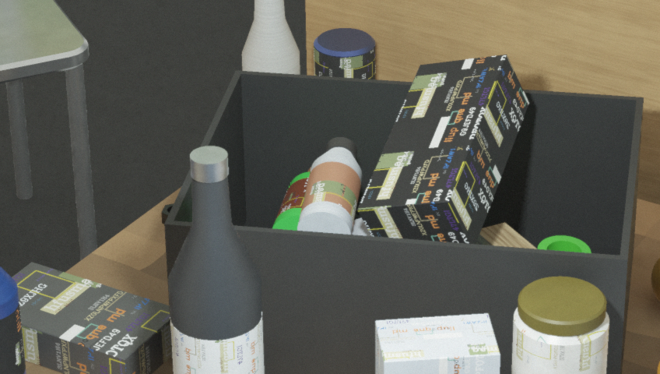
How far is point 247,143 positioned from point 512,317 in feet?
1.365

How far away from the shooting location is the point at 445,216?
6.193 ft

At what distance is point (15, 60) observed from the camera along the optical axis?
3.246m

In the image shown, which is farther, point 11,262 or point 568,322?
point 11,262

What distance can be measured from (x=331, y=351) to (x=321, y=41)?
0.486m

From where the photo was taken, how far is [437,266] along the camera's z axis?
184.9cm

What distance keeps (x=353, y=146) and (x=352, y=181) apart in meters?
0.061

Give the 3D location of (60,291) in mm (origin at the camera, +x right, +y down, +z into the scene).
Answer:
(-253, 98, 2026)

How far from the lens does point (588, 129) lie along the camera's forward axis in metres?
2.091

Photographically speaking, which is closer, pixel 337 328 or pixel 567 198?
pixel 337 328

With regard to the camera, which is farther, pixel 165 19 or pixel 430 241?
pixel 165 19

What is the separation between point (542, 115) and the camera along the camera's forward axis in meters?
2.091

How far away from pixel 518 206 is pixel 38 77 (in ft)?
7.272

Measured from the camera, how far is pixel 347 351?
1909 mm

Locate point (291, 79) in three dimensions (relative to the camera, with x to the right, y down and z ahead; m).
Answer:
(-0.038, -0.106, 2.119)

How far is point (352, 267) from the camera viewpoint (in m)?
1.865

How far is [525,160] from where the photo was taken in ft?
6.951
